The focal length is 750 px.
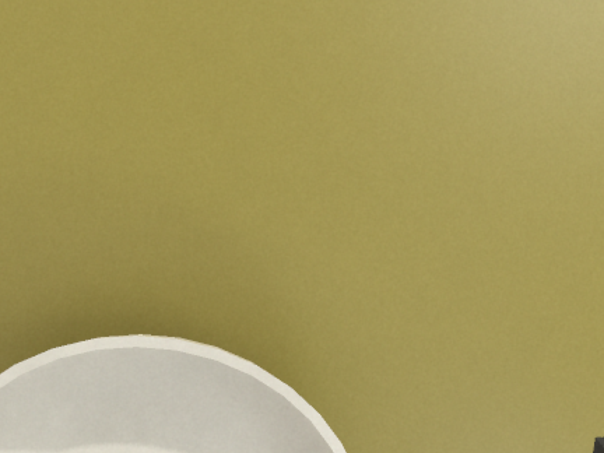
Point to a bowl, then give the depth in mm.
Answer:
(154, 452), 228 mm

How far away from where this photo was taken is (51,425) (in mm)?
221

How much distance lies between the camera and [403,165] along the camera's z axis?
210 millimetres

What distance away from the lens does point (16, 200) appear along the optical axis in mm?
207

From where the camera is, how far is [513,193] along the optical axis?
21.3 cm

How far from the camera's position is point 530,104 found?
8.12 inches

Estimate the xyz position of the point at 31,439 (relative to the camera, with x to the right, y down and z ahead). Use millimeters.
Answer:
(-79, 63, 220)

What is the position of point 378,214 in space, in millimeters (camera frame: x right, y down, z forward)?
(22, -3, 213)

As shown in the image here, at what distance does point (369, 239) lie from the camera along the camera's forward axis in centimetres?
21.5

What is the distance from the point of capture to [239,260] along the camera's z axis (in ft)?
0.707

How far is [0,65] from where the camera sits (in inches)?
7.73

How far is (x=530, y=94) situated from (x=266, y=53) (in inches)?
2.87
